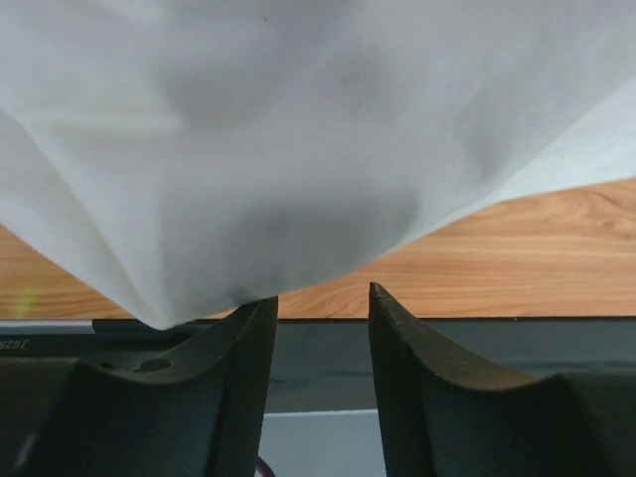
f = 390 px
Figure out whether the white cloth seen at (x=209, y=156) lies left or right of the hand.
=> left
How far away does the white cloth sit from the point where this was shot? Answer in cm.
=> 11.7
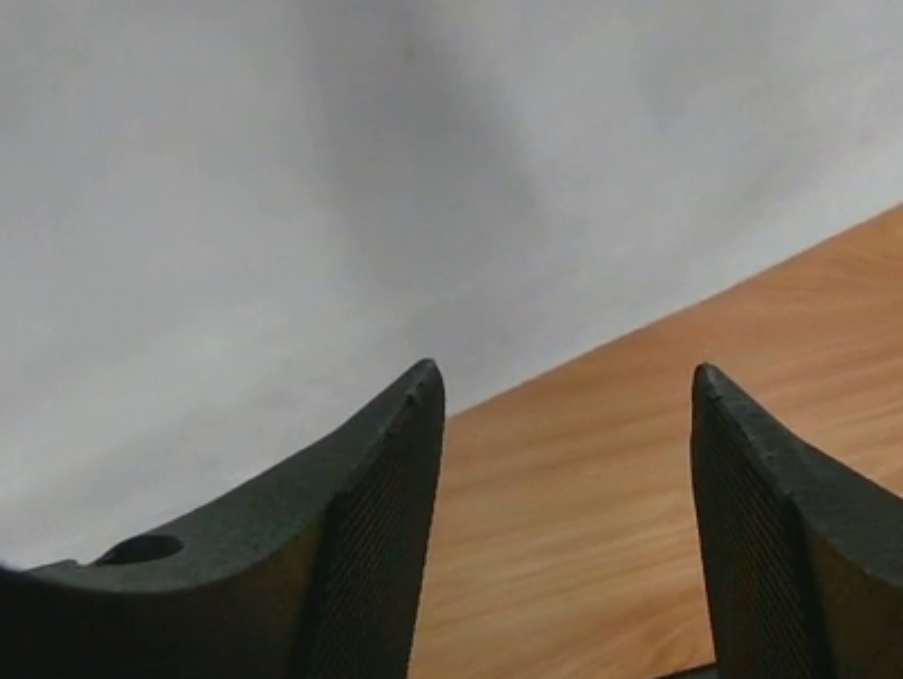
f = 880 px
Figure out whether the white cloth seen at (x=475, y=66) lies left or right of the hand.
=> left
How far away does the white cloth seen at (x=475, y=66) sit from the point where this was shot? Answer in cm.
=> 17.8
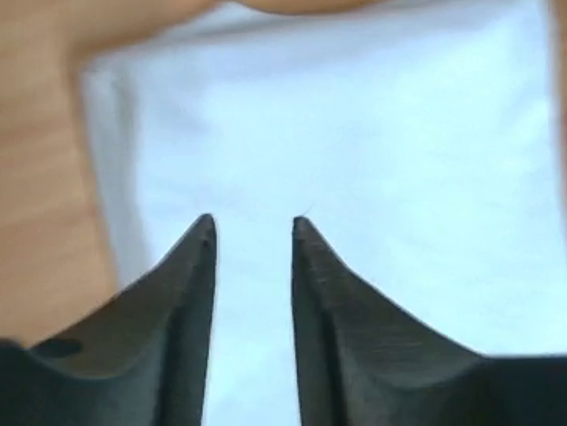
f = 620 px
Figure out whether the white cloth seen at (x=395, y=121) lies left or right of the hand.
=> right
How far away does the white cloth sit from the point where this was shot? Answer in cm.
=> 28.3
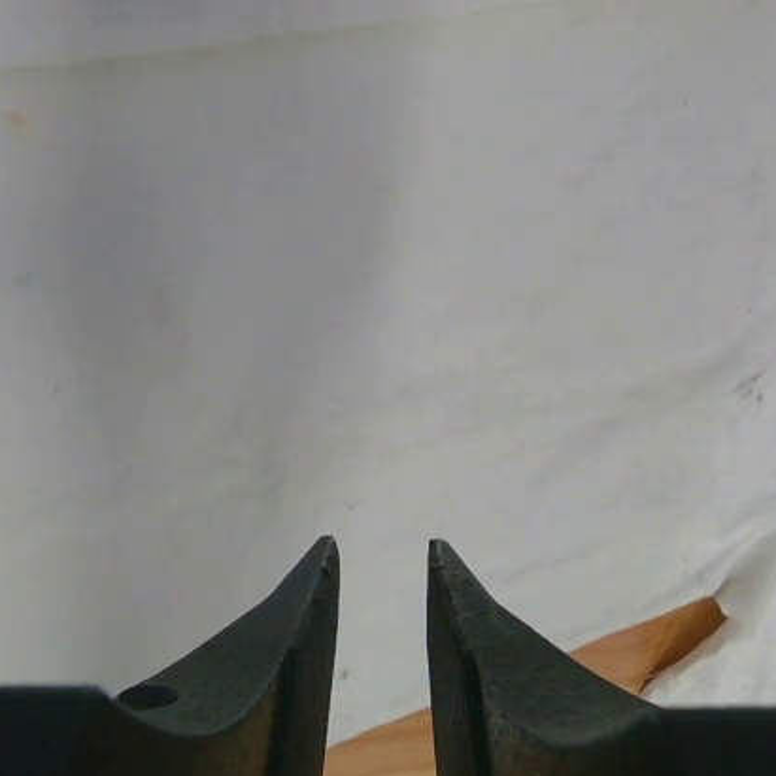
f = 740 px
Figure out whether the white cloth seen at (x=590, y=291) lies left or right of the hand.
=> right
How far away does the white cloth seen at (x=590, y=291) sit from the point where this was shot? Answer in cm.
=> 25.8
